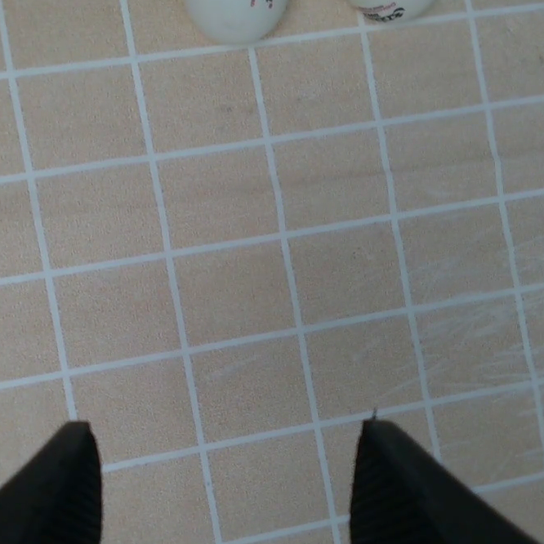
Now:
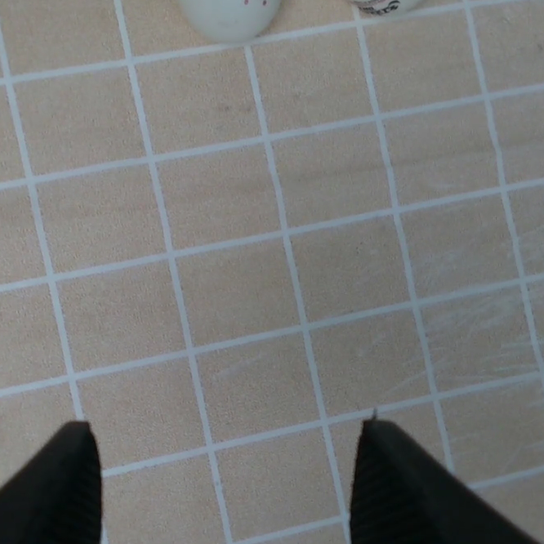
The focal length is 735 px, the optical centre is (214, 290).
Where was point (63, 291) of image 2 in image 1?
[59, 287]
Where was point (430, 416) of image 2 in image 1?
[422, 422]
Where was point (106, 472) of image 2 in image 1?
[102, 471]
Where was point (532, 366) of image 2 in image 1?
[525, 375]
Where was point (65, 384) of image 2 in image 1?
[59, 380]
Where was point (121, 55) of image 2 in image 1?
[125, 53]
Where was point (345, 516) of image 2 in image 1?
[337, 518]
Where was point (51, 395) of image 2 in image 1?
[45, 391]
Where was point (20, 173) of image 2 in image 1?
[20, 167]
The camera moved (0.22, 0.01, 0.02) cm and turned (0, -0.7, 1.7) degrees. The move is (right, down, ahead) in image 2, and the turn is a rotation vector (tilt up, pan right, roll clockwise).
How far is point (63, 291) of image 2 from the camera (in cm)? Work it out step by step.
Same point in image 1: (59, 287)
Lens distortion: small
Without the rotation = (59, 287) rotated by (0, 0.7, -1.7) degrees = (68, 291)
Parallax in x = 68 - 63 = 5 px, too small to triangulate
Depth: about 28.9 cm
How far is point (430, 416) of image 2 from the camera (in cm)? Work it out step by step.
Same point in image 1: (422, 422)
Lens distortion: small
Without the rotation = (422, 422) rotated by (0, 0.7, -1.7) degrees = (436, 416)
Parallax in x = 436 - 430 = 6 px, too small to triangulate
Depth: about 30.7 cm
